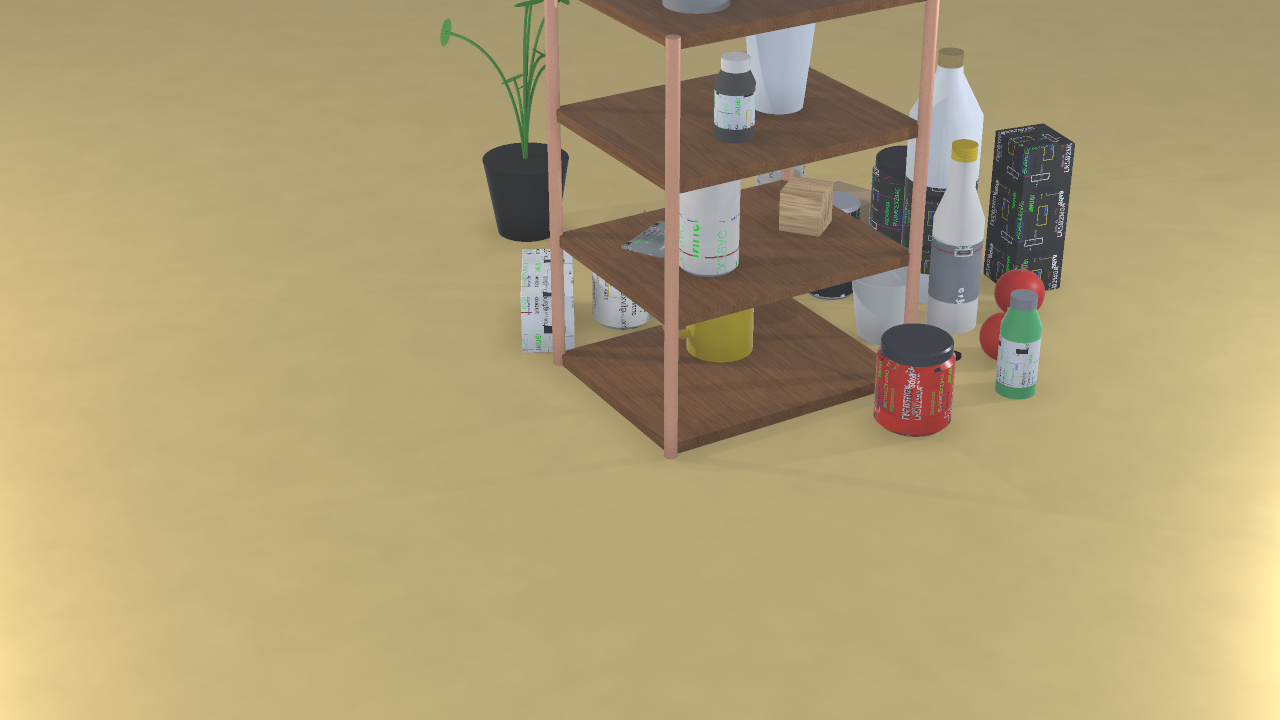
### Is the spot at pixel (400, 660) more than 3 feet from where the picture was taken? True or false?
True.

### What's the spatial distance between the spot at pixel (92, 370) and the bottle at (957, 246) (feet)?
3.3 feet.

### Please tell me the depth of the bottle at (957, 246) as seen from the camera. I need it in feet.
7.6 feet.

### depth from camera for the jar at (914, 380)
I need it in feet.
6.9 feet.

### What's the depth to the box at (542, 302) (feet)?
7.5 feet.

### Length of the straight line joining the jar at (914, 380) and the box at (542, 302) (feet)?
1.5 feet.

